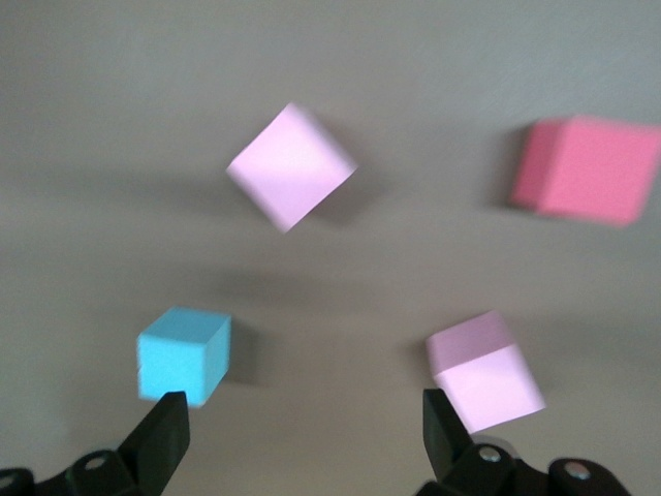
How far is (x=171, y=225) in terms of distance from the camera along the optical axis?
1.190ft

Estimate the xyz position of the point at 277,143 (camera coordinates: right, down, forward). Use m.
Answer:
(-0.037, -0.071, 0.266)

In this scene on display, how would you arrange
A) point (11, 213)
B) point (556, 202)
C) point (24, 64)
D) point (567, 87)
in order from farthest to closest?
1. point (11, 213)
2. point (24, 64)
3. point (567, 87)
4. point (556, 202)

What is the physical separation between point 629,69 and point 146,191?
15.53 inches

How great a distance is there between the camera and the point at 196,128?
33.5 centimetres

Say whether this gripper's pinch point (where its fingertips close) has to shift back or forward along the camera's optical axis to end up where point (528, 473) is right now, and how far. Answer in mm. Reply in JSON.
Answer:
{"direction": "back", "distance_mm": 60}

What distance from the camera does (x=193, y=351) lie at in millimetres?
324

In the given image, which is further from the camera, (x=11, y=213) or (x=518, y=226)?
(x=11, y=213)

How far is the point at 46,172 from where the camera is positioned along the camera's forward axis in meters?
0.36

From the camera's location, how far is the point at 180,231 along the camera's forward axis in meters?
0.36

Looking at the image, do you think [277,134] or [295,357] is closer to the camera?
[277,134]

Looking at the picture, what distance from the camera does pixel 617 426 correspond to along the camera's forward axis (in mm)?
364

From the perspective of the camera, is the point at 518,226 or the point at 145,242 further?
the point at 145,242

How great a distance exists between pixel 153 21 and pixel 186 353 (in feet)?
0.88

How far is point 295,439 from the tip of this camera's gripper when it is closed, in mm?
288

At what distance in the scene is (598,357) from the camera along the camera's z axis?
34.8cm

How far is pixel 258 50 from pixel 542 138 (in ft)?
0.73

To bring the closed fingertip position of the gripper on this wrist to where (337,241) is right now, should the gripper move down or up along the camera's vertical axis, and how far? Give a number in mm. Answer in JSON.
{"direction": "up", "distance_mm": 67}

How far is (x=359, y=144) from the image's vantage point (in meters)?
0.32

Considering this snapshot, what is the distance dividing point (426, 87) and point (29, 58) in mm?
332

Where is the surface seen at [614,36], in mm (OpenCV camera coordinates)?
(198, -150, 280)

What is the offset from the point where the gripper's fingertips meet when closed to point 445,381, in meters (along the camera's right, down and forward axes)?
(0.097, 0.041, 0.140)

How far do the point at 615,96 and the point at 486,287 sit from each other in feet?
0.56

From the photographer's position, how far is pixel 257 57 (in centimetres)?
31.3

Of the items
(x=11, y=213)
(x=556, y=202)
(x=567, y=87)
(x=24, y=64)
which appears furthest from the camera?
(x=11, y=213)

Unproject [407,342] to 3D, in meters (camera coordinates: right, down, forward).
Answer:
(0.068, 0.085, 0.367)

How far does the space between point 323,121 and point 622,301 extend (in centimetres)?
29.0
